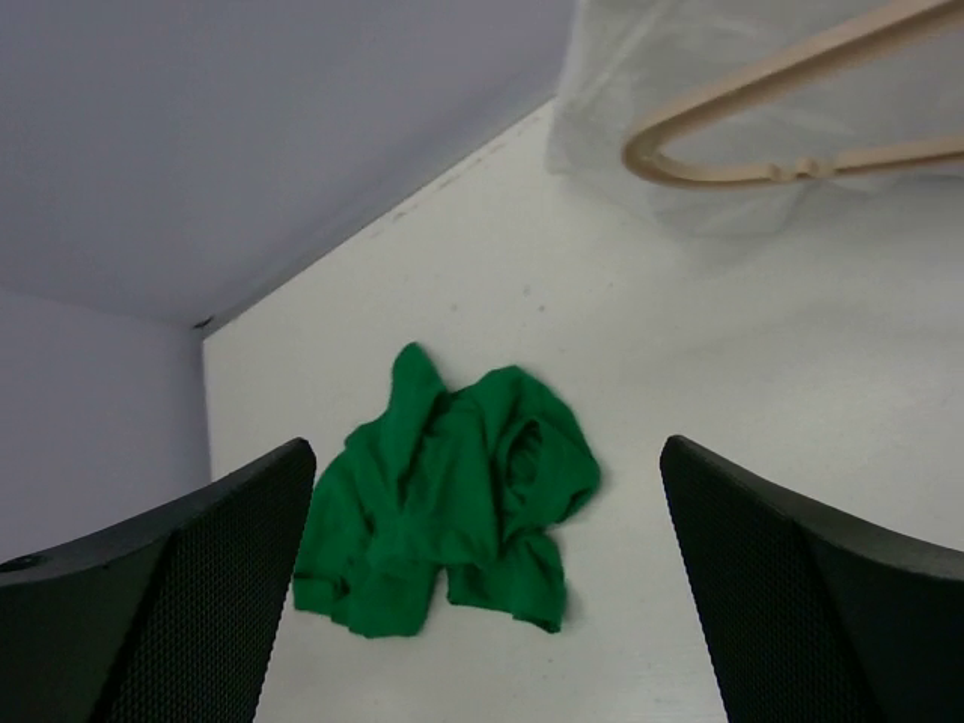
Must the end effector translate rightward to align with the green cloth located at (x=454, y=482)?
No.

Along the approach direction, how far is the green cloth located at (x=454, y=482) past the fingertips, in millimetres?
178

